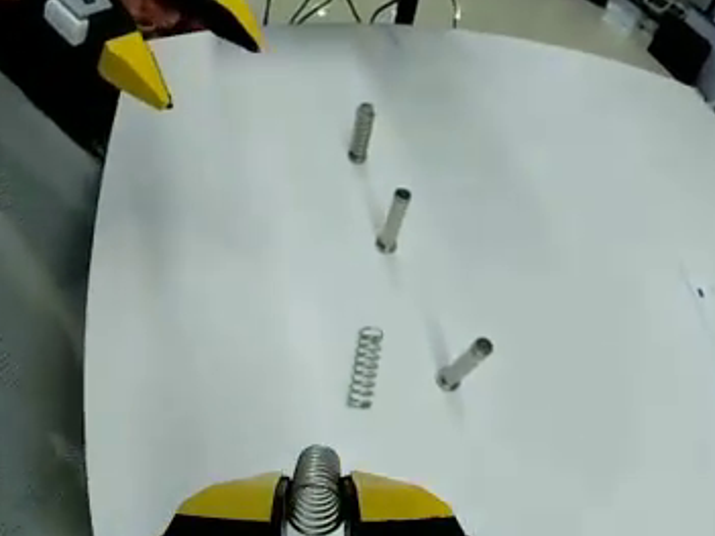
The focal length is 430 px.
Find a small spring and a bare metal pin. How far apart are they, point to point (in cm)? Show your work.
Small spring: at (363, 378), depth ≈ 26.9 cm
Bare metal pin: at (449, 378), depth ≈ 26.1 cm
Offset in the image plane ≈ 5.5 cm
Depth offset = 26.9 - 26.1 = 0.8 cm
Straight-line distance = √(offset in the image plane² + depth offset²) = √(5.5² + 0.8²) = 5.6 cm
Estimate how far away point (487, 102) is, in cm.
44.5
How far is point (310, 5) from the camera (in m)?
2.160
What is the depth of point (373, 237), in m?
0.329
